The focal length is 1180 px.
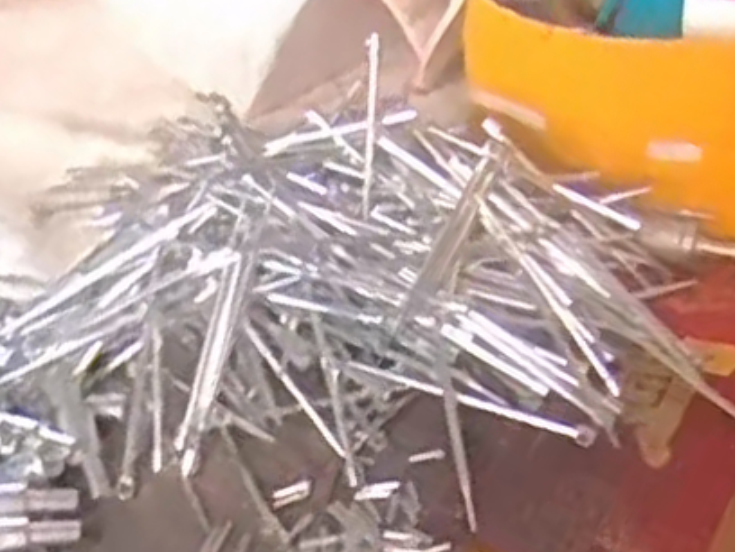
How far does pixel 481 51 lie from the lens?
1.476 ft

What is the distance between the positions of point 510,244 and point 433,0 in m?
0.17

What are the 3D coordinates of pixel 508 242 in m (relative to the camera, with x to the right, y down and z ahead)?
(0.052, -0.012, 0.431)

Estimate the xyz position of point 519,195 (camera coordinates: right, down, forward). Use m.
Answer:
(0.058, -0.030, 0.443)

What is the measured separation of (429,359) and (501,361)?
0.03 m

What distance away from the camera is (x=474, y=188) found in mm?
436

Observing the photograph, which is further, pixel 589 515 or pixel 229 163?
pixel 229 163

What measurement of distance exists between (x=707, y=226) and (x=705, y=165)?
0.081 feet

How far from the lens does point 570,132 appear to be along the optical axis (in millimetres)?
455

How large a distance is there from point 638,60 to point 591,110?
3.3cm

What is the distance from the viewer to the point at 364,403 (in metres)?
0.41

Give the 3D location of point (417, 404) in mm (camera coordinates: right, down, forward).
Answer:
(17, 45, 410)

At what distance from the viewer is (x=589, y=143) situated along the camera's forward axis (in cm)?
45.4

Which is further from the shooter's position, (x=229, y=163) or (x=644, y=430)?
(x=229, y=163)

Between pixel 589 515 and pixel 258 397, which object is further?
pixel 258 397

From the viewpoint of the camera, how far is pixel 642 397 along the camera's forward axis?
0.40m

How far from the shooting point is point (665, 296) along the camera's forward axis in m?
0.44

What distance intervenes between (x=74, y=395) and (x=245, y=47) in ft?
0.66

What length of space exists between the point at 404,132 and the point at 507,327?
0.09 meters

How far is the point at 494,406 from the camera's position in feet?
1.31

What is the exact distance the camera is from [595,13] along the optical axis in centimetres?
46.6
